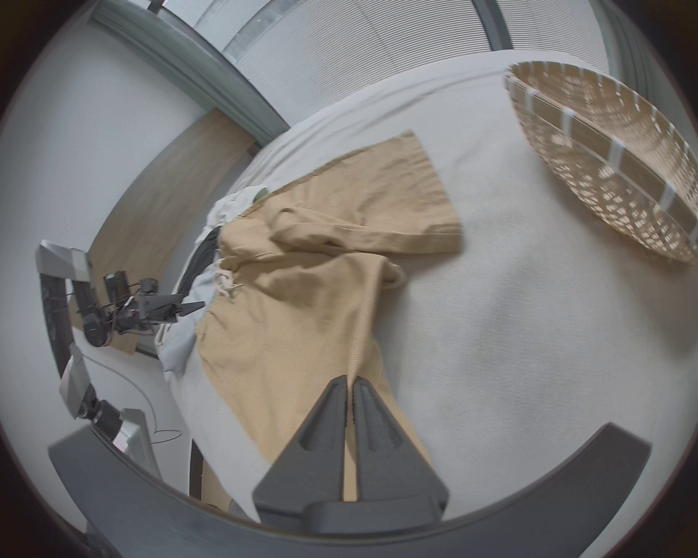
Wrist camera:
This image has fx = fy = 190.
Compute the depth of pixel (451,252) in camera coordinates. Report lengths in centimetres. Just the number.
13.7
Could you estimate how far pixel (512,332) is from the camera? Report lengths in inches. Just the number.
3.6
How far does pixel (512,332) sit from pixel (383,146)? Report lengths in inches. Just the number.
11.7
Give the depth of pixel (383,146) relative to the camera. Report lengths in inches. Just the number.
10.0
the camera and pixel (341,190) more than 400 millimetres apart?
No
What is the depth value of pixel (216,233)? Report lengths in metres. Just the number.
0.474
